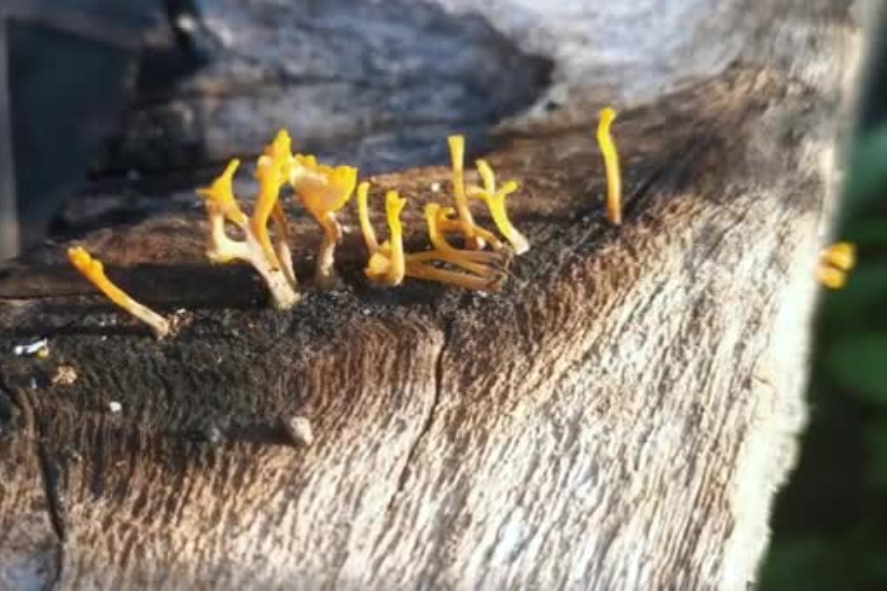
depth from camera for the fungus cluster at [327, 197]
12.5 cm or so.
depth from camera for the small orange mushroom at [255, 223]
12.5 cm or so.
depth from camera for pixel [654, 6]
16.2 cm or so.
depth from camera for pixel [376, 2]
16.8 cm or so.
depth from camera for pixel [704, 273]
13.3 cm or so.
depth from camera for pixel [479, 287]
12.9 cm or so.
